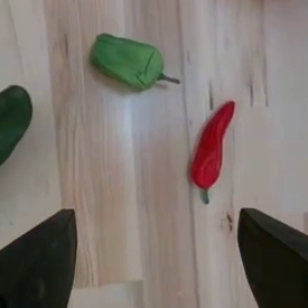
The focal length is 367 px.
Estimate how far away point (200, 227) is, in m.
0.224
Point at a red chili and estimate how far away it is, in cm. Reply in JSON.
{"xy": [212, 147], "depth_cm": 21.2}
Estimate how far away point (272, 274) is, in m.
0.086
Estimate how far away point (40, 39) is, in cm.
19.8
